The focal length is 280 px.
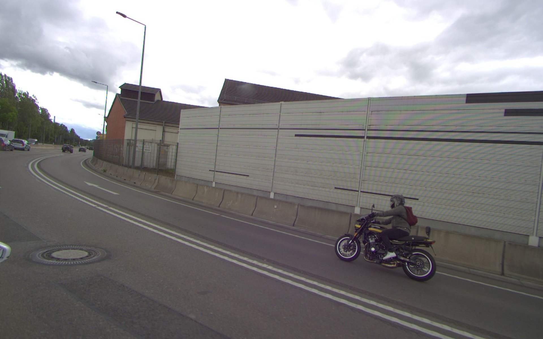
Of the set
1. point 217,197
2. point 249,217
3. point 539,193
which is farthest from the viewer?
point 217,197

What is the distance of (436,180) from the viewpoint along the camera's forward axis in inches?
364

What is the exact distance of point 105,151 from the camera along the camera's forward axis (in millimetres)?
26642

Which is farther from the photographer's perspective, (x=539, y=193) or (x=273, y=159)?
(x=273, y=159)

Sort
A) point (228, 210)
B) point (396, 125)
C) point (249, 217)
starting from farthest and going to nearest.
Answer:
point (228, 210), point (249, 217), point (396, 125)

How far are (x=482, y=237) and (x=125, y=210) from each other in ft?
33.5

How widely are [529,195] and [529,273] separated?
2.41 meters

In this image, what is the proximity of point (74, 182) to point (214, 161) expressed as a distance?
7.09 meters

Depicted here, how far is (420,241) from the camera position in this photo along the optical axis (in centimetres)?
564

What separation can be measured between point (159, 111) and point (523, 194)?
3335 cm

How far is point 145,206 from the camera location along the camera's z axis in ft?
33.1

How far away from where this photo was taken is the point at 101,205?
8975mm

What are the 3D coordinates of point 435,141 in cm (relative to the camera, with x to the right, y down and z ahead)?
(541, -115, 929)

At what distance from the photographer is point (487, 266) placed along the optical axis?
725 centimetres

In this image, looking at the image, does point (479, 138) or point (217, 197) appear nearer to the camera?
point (479, 138)

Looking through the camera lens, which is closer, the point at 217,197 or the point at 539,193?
the point at 539,193

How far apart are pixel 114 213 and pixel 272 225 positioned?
4.97m

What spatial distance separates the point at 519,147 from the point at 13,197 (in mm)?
14824

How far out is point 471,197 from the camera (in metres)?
8.75

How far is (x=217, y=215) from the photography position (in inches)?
415

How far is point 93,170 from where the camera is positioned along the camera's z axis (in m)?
25.5

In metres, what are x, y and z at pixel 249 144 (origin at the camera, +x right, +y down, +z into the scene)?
(-1.18, -1.56, 13.84)

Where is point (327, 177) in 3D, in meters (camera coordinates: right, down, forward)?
(2.21, 0.02, 11.30)
